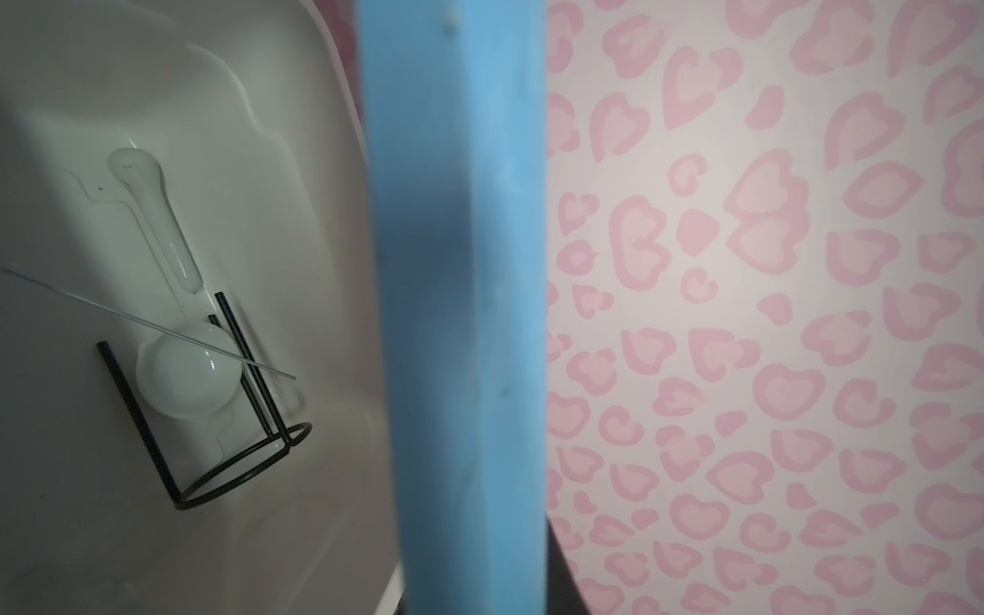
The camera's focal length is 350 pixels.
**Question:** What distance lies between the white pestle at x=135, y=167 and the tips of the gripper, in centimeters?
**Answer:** 32.1 centimeters

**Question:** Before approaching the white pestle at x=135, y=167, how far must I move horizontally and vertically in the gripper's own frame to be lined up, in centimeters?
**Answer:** left by 24.5 centimeters, then up by 6.2 centimeters

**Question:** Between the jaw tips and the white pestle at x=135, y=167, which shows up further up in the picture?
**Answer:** the white pestle at x=135, y=167

